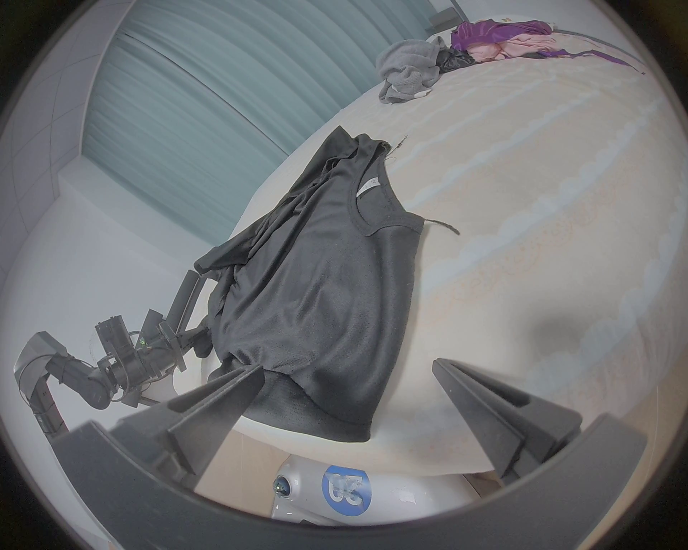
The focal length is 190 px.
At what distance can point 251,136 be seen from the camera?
122.6 cm

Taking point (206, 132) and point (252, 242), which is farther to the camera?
point (206, 132)

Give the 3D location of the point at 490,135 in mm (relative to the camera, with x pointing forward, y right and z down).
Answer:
(122, 142, -135)

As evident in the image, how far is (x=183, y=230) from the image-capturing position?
188.8 cm

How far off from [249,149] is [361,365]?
1.86m

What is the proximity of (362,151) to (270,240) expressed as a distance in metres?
0.22

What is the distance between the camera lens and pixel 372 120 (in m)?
0.35

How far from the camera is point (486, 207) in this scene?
0.10 metres

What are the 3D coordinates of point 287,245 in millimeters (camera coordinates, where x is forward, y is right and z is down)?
(257, -79, -42)

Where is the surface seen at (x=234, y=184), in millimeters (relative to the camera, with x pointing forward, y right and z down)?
(1567, -1083, -896)

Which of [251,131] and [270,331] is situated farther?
[251,131]

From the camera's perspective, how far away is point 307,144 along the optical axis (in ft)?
2.79

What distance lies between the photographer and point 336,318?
5.20 inches

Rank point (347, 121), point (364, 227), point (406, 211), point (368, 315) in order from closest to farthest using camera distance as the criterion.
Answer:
point (368, 315)
point (406, 211)
point (364, 227)
point (347, 121)

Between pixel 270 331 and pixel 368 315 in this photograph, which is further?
pixel 270 331

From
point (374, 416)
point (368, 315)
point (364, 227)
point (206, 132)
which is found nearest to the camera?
point (374, 416)

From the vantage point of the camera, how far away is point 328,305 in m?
0.14

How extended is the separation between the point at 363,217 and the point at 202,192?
2210 millimetres

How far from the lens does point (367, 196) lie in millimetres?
194

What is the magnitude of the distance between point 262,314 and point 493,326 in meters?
0.21

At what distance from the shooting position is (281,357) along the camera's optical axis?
144mm

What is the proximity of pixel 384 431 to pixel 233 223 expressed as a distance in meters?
2.39

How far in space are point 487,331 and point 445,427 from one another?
50mm
